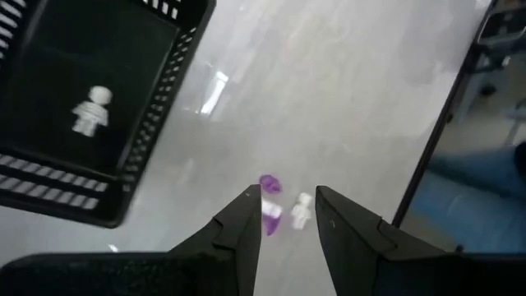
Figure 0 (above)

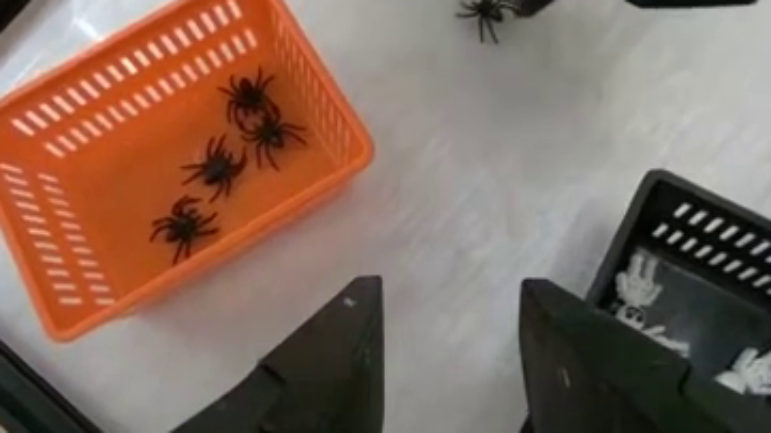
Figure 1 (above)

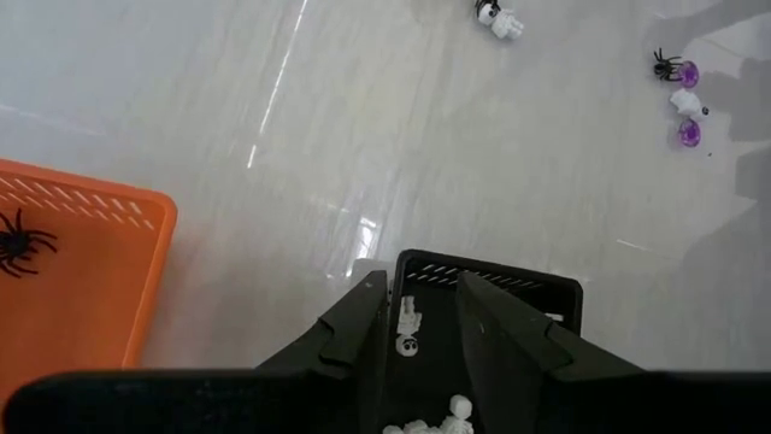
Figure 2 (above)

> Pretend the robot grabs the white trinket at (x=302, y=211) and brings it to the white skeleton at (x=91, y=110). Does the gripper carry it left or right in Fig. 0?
Left
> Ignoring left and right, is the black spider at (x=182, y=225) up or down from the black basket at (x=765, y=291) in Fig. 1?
Up
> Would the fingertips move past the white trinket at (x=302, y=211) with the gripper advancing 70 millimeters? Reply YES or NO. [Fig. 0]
NO
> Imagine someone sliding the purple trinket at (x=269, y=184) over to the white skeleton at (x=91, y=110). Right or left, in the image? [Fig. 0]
Left
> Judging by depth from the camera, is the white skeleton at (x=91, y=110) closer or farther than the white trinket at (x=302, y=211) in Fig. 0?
Closer
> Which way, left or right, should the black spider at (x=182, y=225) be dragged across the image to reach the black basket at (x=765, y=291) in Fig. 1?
Right
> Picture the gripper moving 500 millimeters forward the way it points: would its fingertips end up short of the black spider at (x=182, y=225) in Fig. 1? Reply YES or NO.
NO
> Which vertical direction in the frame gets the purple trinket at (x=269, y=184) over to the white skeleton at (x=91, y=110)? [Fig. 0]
Up
